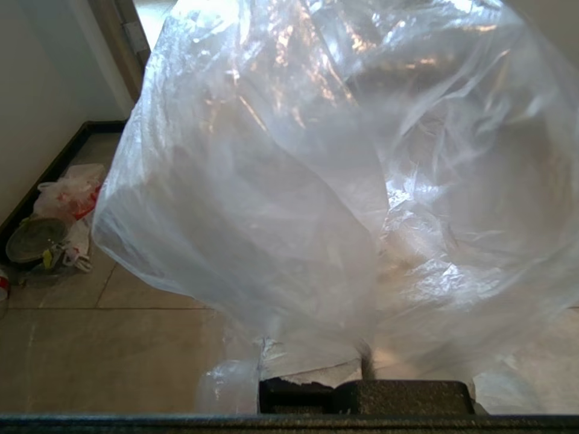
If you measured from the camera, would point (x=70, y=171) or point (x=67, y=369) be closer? point (x=67, y=369)
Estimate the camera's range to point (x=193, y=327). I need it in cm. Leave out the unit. 86.0
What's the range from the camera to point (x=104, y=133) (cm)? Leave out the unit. 149.5
